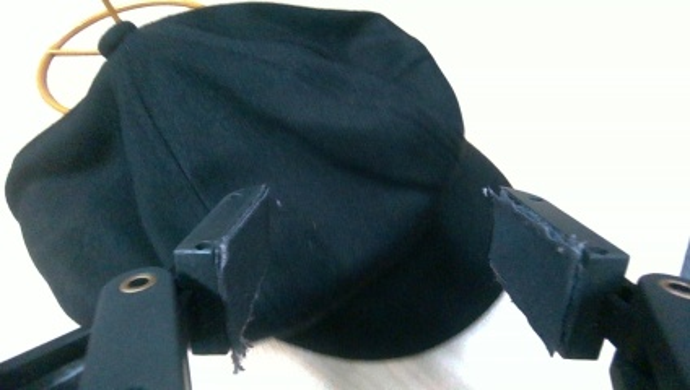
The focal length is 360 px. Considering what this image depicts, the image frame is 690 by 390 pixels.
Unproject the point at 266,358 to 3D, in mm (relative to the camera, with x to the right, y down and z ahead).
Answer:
(-40, 84, 180)

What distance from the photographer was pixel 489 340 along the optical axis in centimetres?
18.3

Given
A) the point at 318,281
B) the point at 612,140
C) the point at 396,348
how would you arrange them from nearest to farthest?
the point at 318,281 < the point at 396,348 < the point at 612,140

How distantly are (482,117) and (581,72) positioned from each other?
0.106 m

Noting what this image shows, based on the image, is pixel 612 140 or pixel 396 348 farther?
pixel 612 140

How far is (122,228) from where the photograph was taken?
162mm

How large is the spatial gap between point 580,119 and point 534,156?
57 millimetres

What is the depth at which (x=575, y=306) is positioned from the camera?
0.225 ft

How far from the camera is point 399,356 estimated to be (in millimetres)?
175

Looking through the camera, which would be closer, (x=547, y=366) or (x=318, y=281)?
(x=318, y=281)

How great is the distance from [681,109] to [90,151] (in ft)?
1.298

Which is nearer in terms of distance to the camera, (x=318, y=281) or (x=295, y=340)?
(x=318, y=281)

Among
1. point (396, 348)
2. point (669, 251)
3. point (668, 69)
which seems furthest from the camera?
point (668, 69)

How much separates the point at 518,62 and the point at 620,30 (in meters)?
0.113

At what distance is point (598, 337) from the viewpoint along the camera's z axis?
7.0cm

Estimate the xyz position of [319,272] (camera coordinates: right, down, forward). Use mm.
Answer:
(-10, 33, 148)

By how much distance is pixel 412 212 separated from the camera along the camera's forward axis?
0.166m

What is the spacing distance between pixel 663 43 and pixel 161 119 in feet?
1.331

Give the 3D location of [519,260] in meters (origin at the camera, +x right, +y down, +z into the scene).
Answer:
(0.043, 0.016, 0.086)

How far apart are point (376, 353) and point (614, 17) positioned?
377 millimetres

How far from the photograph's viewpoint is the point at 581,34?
319mm

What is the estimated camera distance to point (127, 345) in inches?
1.97

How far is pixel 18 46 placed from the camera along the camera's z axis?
32.5 cm
